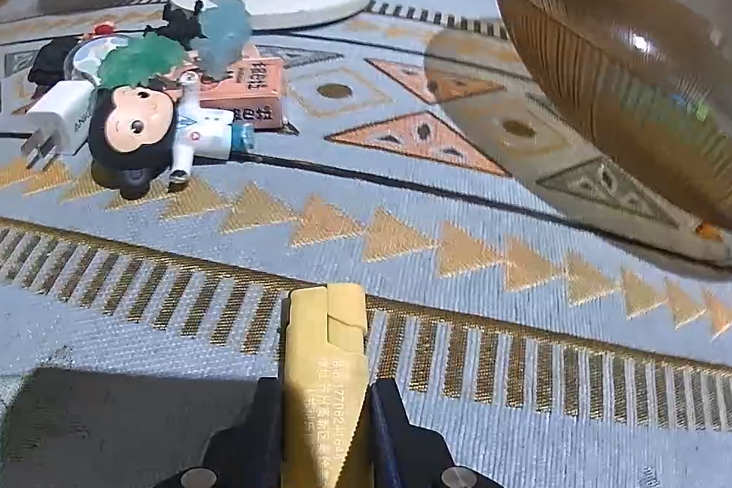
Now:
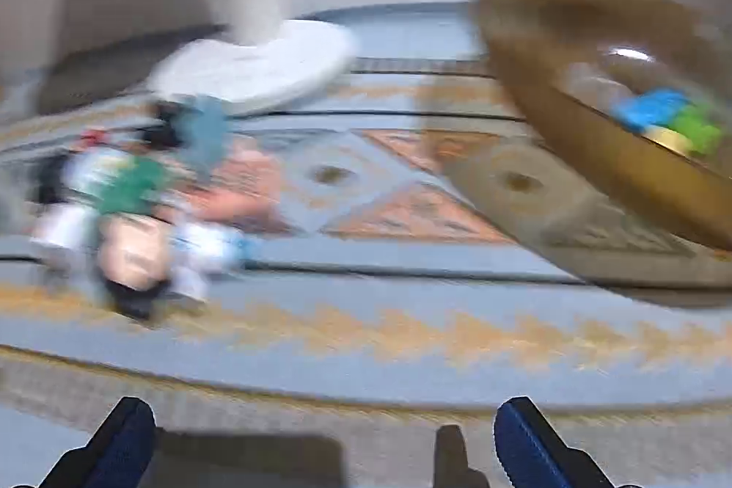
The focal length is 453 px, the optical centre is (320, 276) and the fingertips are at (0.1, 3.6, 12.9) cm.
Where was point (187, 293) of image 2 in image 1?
[182, 170]
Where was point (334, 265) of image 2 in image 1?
[331, 167]
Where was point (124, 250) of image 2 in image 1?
[123, 116]
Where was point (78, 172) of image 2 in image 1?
[85, 55]
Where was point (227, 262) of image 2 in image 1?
[226, 147]
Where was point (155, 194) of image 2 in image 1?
[162, 74]
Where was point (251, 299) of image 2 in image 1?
[245, 185]
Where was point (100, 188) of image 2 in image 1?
[106, 69]
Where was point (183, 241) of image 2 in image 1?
[185, 119]
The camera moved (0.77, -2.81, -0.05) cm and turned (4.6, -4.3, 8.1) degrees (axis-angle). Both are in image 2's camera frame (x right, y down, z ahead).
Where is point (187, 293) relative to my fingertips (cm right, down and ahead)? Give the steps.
In image 1: (182, 170)
Lens distortion: small
Corrected for the turn = (182, 170) rotated by (-4.6, 4.3, -8.1) degrees = (209, 227)
Disparity in y = 227 - 293 = -66 px
Pixels from centre = 227 - 276 = -49 px
Depth = (focal length * move down - pixels from centre * move ahead) / disparity = (453 * (-2.81) - (-49) * (-0.05)) / (-66) = (-1272.93 - 2.45) / (-66) = -1275.38 / (-66) = 19.3 cm
Right of the camera ~ -5.8 cm
Down from the camera ~ 0.7 cm
Offset = (right, down, depth) - fingertips = (-5.8, 0.7, 19.3) - (0.1, 3.6, 12.9) = (-5.9, -2.9, 6.4) cm
Between the fingers? no
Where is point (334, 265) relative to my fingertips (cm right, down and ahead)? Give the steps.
In image 1: (331, 167)
Lens distortion: small
Corrected for the turn = (331, 167) rotated by (-4.6, 4.3, -8.1) degrees = (352, 202)
Disparity in y = 202 - 265 = -63 px
Pixels from centre = 202 - 276 = -74 px
Depth = (focal length * move down - pixels from centre * move ahead) / disparity = (453 * (-2.81) - (-74) * (-0.05)) / (-63) = (-1272.93 - 3.7) / (-63) = -1276.63 / (-63) = 20.3 cm
Right of the camera = (x - centre x) * depth / focal length = (334 - 320) * 20.3 / 453 = 0.6 cm
Down from the camera = (y - centre y) * depth / focal length = (265 - 276) * 20.3 / 453 = -0.5 cm
Offset = (right, down, depth) - fingertips = (0.6, -0.5, 20.3) - (0.1, 3.6, 12.9) = (0.5, -4.1, 7.4) cm
Between the fingers? no
